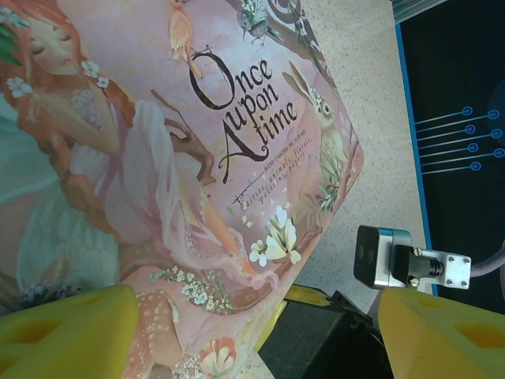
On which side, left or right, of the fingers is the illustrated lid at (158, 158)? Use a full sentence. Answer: To center on the illustrated lid at (158, 158), the arm must translate left.
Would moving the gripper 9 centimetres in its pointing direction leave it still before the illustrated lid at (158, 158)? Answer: No
